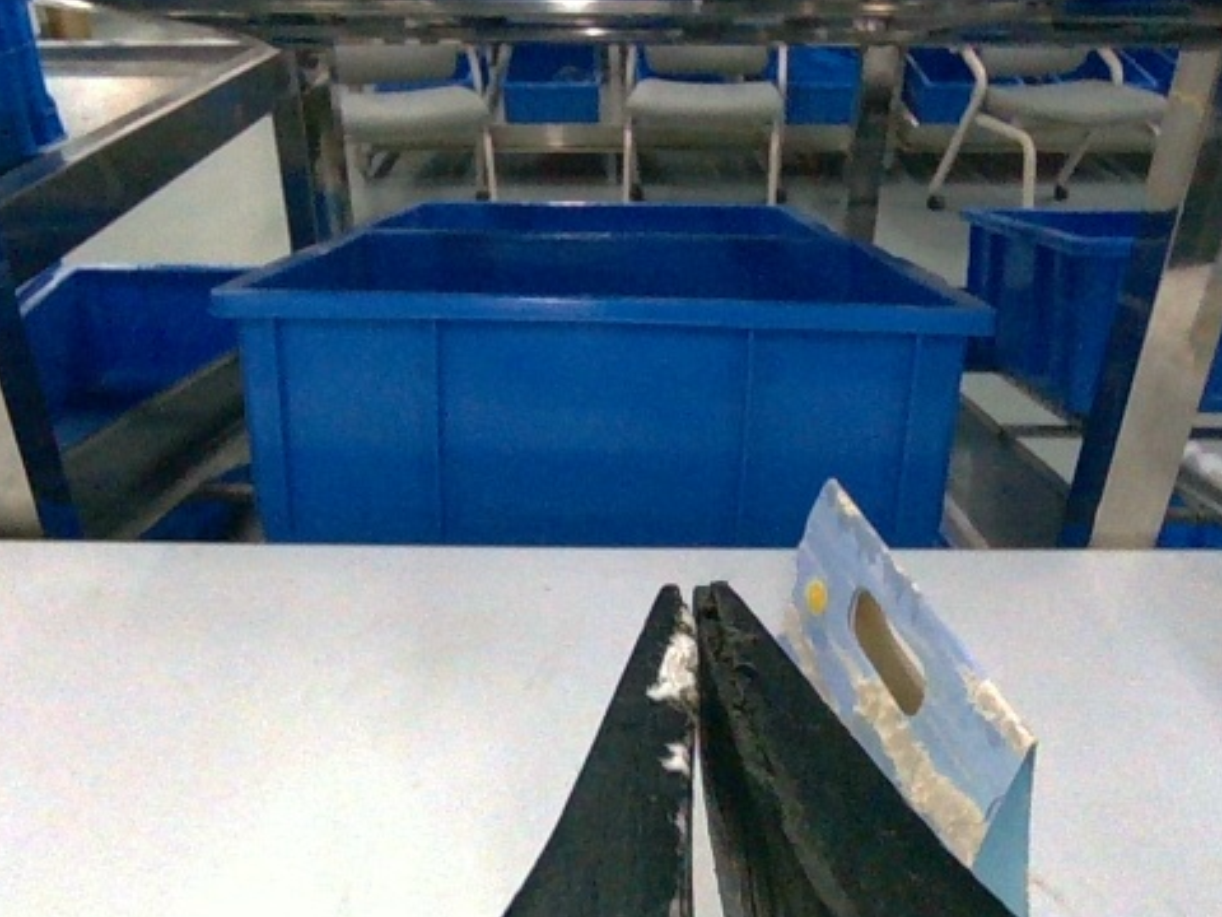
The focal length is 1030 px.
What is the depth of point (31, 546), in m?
0.581
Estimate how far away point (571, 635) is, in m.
0.524
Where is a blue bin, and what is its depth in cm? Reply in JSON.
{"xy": [459, 388], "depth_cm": 63.0}
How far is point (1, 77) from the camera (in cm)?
77.4
